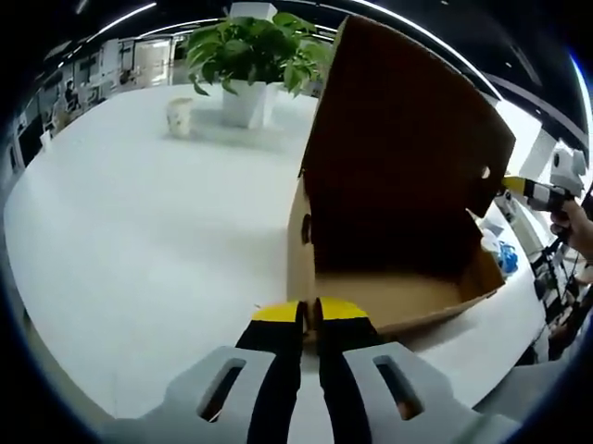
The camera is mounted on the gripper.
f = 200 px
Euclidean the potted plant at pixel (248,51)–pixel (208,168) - 10 inches.
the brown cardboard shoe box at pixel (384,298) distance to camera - 8 inches.
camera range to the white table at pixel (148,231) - 8 inches.
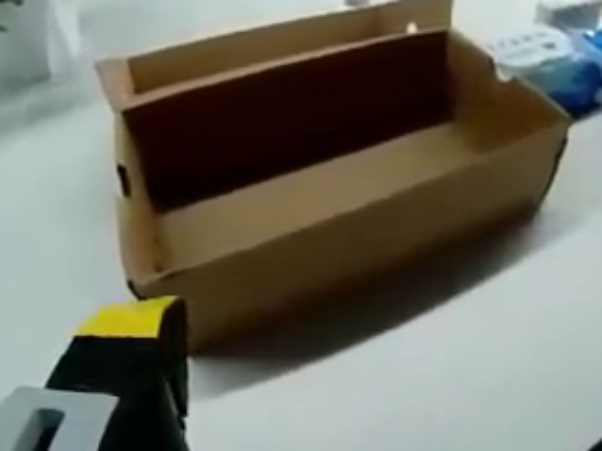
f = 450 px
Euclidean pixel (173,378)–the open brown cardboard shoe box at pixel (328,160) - 12 inches.
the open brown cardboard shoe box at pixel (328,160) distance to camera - 15 inches.
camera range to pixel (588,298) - 10 inches.
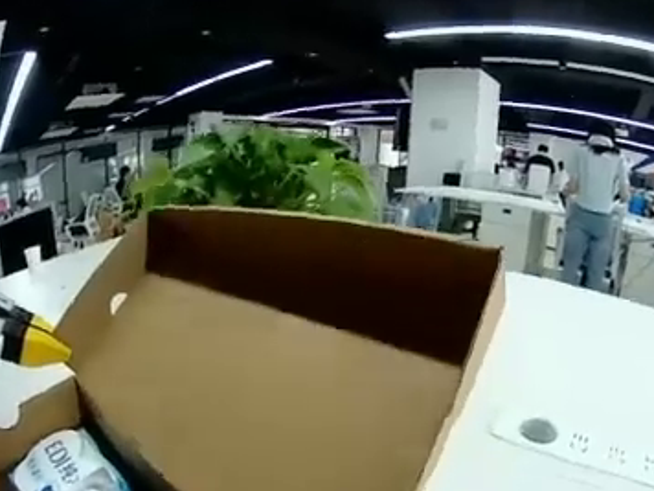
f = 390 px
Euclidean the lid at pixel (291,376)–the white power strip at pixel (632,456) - 13 inches.
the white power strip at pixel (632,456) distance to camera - 10 inches.
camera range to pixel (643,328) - 21 inches.
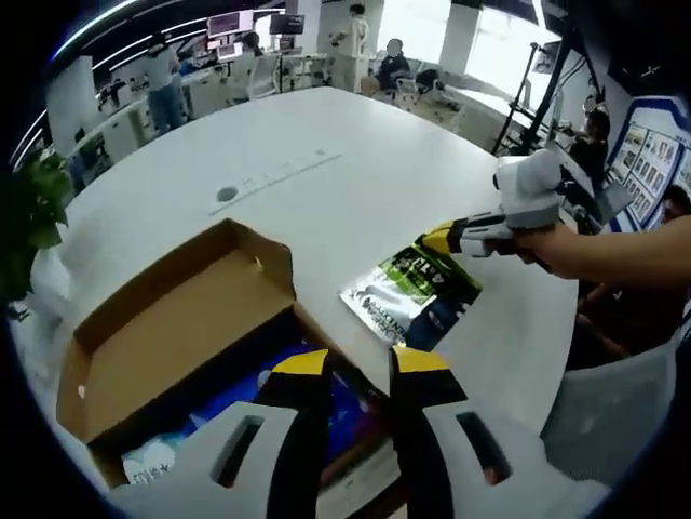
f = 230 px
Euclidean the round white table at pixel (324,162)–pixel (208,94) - 108 inches.
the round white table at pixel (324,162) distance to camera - 17 inches.
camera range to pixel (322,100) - 28 inches.
